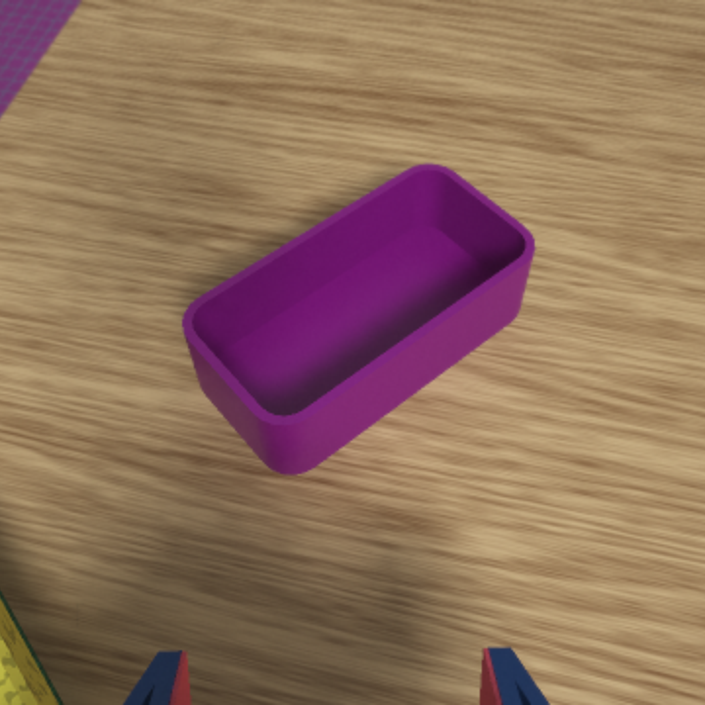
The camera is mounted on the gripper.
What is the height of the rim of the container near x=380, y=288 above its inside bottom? 2.5 centimeters.
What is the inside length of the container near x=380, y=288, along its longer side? 9.1 centimeters.
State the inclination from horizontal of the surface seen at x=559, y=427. 0°.
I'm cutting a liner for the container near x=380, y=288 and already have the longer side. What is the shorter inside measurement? 4.4 centimeters.
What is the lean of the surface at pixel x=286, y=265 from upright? 1°.
